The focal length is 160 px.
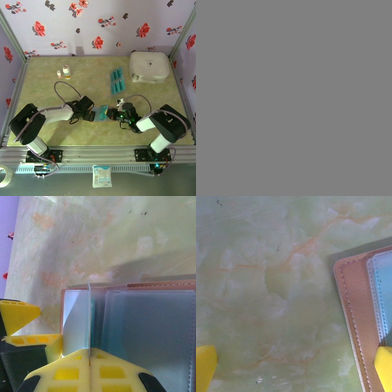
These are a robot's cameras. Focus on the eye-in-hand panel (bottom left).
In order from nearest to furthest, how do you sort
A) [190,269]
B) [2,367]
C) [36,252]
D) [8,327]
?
1. [190,269]
2. [2,367]
3. [8,327]
4. [36,252]

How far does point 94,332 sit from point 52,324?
98 mm

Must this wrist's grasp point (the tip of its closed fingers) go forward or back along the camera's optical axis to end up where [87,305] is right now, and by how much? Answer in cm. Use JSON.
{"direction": "forward", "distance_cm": 5.0}

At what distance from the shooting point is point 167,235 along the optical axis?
0.104m

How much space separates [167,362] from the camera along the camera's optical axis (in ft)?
0.296

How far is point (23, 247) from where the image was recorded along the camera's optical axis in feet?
1.390

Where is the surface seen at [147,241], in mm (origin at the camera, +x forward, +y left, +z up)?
(116, -35, 38)

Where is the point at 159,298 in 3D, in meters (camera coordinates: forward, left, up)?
(0.101, -0.038, -0.003)

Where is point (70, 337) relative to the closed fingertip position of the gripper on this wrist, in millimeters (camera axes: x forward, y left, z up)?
(66, 22, -7)

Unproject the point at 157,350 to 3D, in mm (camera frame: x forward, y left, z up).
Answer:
(96, -35, -33)

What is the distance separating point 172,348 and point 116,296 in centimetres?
5.2

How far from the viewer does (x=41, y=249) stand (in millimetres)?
296

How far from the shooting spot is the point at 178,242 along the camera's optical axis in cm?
9.8

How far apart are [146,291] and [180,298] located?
22 millimetres

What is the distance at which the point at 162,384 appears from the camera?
91mm

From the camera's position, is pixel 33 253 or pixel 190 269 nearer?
pixel 190 269

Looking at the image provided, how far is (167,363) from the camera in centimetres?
9.0

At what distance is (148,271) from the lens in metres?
0.111

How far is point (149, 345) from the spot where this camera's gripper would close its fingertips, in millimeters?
38

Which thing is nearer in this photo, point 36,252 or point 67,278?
point 67,278

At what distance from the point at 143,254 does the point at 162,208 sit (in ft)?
0.106

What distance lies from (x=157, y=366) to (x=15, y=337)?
0.121m

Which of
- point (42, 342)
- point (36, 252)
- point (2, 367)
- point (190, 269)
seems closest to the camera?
point (190, 269)

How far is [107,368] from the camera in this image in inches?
2.81

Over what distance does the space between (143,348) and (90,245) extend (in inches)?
4.58

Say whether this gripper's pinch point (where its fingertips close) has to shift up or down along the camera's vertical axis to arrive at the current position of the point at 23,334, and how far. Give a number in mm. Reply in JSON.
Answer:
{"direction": "down", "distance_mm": 46}

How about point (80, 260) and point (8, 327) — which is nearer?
point (80, 260)
